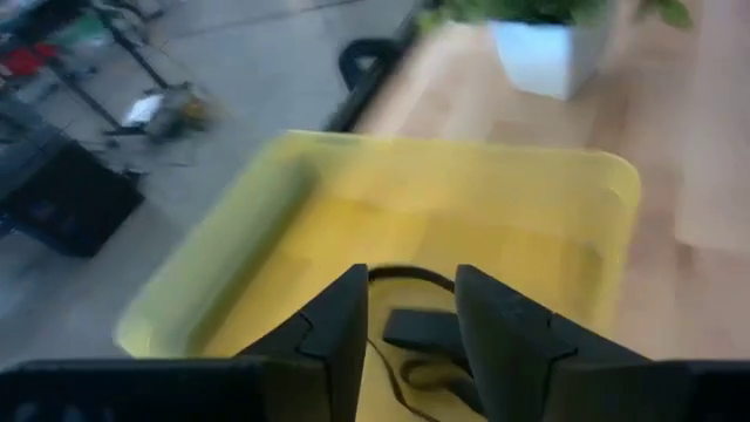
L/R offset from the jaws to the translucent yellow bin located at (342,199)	4.1 centimeters to the left
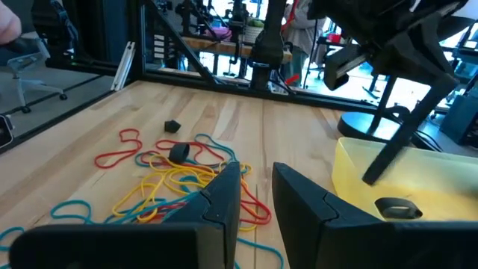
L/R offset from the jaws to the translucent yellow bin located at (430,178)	30.3 centimeters to the right
